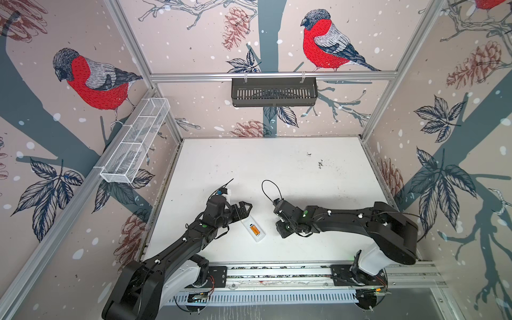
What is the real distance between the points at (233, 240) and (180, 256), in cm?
37.0
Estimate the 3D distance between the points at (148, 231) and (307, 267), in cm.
74.1
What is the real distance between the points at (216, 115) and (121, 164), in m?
0.580
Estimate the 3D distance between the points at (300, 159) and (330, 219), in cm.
59.5
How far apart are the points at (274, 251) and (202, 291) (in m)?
0.305
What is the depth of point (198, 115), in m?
1.169
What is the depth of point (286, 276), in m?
0.760
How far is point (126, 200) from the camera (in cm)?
81.9
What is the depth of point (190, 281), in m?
0.614
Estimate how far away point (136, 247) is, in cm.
87.4
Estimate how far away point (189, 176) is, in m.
1.077
